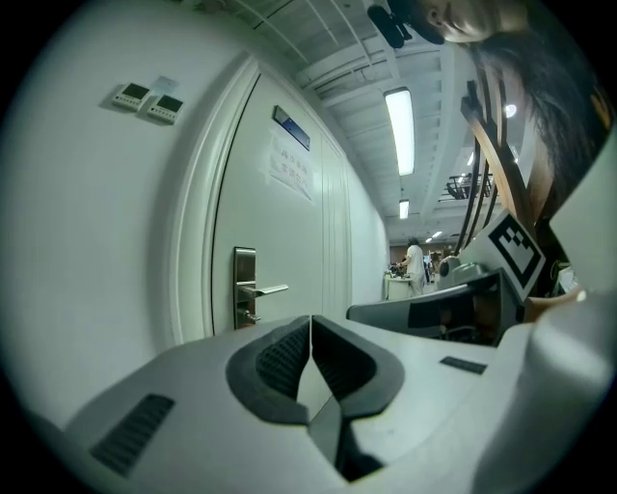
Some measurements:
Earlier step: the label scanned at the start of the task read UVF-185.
Between the spot at pixel (276,208) and the spot at pixel (272,289), what's closest to the camera? Answer: the spot at pixel (272,289)
distance from camera to the point near (250,315)? Roughly is fine. Don't use digits. Answer: thirty-nine centimetres
What's the camera's distance to the spot at pixel (395,205)? Roughly is fine. Don't use digits. Answer: three hundred twenty-one centimetres
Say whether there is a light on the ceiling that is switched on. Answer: Yes, there is a lit light on the ceiling.
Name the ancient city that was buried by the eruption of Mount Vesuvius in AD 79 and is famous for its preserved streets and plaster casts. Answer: Pompeii
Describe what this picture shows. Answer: A fisheye view over a gripper's dark jaws shows a closed pale door with a metal handle, a white wall, and a person with long dark hair close by on the right.
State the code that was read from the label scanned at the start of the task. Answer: The label scanned at the start read UVF-185.
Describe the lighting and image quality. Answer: Cool, greenish and slightly soft, with dark fisheye corners.
